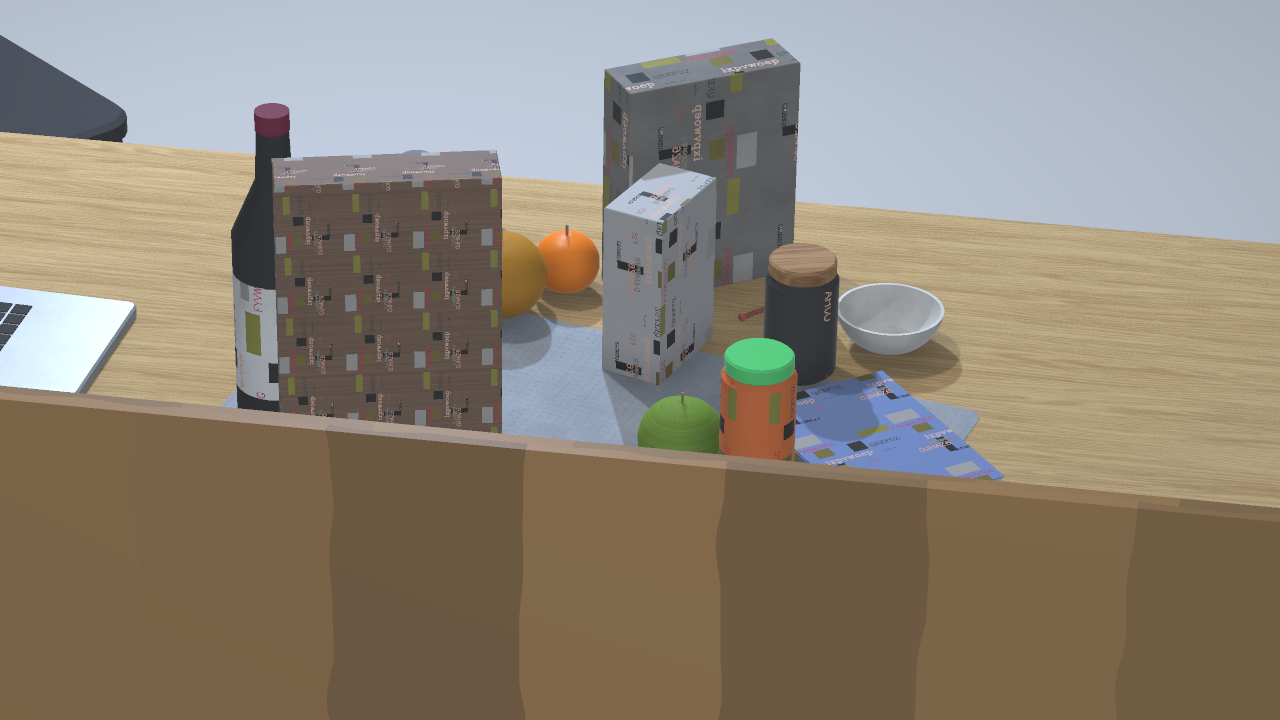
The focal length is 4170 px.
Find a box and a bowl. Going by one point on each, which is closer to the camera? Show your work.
Box: pixel (390, 287), depth ≈ 345.8 cm
Bowl: pixel (889, 317), depth ≈ 382.6 cm
Depths: 345.8 < 382.6
Closer to the camera: box
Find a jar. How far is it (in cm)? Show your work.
Location: (804, 307)
Edges: (798, 385), (803, 243)
Size in the image = √((803 - 798)² + (385 - 243)²) = 142 px
Physical size ≈ 12.7 cm
Distance from the camera = focal length · physical size / size in the image = 4170 · 12.7 / 142 = 373.0 cm
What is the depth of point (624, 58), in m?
5.809
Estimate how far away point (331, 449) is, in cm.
315.1
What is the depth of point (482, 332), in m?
3.489
